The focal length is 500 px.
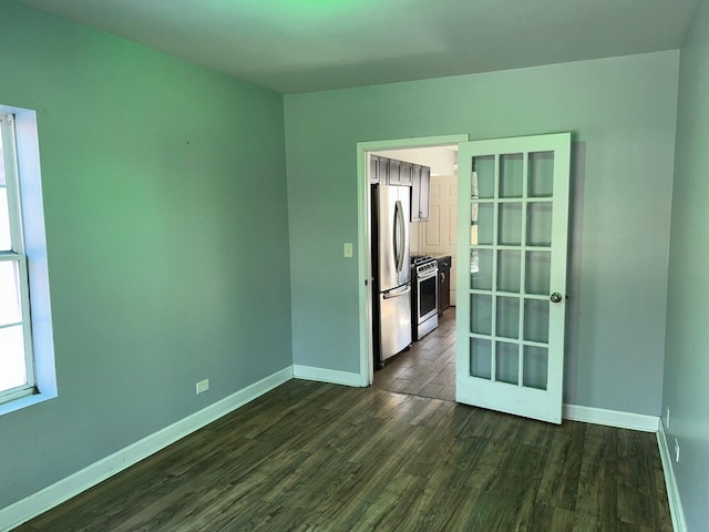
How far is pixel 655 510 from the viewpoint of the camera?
2.58 m

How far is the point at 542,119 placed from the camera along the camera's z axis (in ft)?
11.8

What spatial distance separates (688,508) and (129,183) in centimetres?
334

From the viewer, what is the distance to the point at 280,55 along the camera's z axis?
3.26 m

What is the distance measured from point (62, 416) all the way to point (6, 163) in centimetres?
136

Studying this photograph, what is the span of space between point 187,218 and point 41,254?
1.02m

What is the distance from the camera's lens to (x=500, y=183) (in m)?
3.74

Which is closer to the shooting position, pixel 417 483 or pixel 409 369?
pixel 417 483

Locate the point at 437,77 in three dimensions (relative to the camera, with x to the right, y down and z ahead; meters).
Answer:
(0.63, -1.45, 3.86)

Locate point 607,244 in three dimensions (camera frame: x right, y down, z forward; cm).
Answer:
(176, -15, 348)

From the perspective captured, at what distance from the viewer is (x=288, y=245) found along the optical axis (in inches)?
181

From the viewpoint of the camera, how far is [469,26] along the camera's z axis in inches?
108

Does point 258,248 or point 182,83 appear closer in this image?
point 182,83

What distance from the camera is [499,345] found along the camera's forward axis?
153 inches

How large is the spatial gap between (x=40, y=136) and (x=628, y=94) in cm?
355

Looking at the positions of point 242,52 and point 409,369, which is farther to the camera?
point 409,369

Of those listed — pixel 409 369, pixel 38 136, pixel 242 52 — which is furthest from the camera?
pixel 409 369

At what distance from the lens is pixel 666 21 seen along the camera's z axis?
2.69 meters

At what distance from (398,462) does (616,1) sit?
2780 millimetres

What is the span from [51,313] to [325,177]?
245 cm

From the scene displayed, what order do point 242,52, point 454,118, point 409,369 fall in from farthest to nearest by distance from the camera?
point 409,369 → point 454,118 → point 242,52

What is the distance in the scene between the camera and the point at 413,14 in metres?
2.58

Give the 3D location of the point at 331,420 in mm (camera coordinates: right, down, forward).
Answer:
(-171, 1165, 3785)
